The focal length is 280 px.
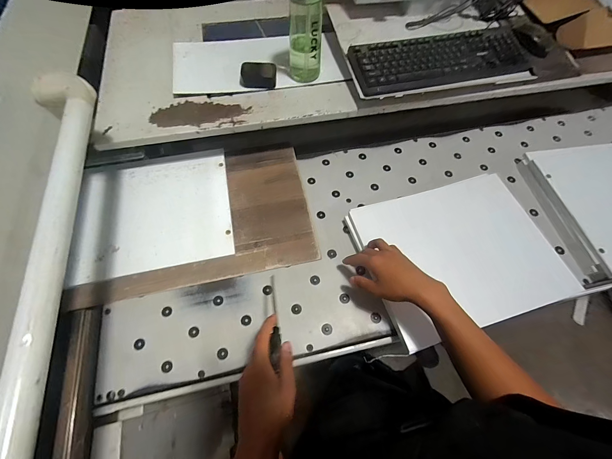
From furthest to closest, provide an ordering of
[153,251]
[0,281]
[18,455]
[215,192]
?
1. [215,192]
2. [153,251]
3. [0,281]
4. [18,455]

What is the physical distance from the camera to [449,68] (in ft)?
2.124

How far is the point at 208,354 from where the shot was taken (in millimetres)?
518

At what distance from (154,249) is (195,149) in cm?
28.2

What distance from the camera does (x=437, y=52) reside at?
2.147 feet

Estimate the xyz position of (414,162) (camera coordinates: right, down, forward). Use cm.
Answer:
(28.2, -17.5, 72.7)

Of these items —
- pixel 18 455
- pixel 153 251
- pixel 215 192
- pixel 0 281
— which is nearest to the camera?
pixel 18 455

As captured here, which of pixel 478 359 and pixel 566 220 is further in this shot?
pixel 566 220

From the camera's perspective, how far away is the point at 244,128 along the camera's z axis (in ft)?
2.039

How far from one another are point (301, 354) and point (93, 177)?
24.51 inches

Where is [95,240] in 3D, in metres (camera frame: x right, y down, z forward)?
(-0.447, 0.023, 0.592)

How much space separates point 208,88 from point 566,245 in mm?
886

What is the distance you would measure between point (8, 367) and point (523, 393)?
0.578 metres

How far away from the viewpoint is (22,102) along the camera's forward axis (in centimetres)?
41.7

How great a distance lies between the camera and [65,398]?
1.615 feet

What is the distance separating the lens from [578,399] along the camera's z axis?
4.108 ft

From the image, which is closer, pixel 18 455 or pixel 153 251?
pixel 18 455

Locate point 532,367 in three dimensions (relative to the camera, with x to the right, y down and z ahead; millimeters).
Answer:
(1111, 677, 1368)

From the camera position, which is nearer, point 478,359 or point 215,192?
point 478,359

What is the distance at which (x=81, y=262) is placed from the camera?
1.863 ft

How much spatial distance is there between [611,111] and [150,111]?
4.057 ft

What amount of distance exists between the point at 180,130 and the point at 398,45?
535 mm

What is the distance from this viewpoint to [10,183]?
37.4 cm
